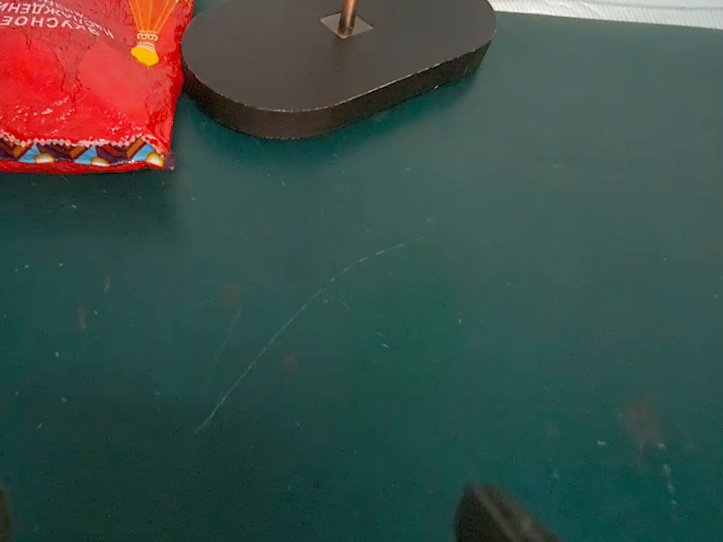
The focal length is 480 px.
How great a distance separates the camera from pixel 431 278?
0.224m

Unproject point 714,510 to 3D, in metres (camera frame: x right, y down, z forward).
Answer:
(0.109, 0.072, 0.194)

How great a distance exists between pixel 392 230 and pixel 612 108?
17.6cm

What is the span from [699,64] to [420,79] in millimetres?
205

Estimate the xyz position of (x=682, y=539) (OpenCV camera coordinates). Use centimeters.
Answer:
(9.6, 7.8, 18.6)

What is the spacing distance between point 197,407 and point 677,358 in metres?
0.189

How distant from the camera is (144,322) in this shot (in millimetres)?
178

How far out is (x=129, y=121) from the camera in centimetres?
19.6

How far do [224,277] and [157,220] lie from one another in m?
0.044

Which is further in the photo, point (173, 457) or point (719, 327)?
point (719, 327)

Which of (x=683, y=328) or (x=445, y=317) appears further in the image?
(x=683, y=328)

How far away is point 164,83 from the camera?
22.8cm

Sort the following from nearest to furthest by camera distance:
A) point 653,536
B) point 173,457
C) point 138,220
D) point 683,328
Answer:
point 173,457, point 653,536, point 138,220, point 683,328

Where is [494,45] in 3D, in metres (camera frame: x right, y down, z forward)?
(0.084, -0.144, 0.350)

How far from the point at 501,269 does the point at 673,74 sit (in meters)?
0.220

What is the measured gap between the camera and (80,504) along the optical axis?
5.45 inches

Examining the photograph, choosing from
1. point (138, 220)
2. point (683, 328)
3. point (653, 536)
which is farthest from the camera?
point (683, 328)

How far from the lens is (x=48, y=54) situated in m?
0.196

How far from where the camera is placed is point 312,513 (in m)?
0.158

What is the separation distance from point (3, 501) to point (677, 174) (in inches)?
12.98

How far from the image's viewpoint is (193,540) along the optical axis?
143 millimetres

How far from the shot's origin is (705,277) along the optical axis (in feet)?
0.849

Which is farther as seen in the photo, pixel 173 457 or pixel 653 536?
pixel 653 536
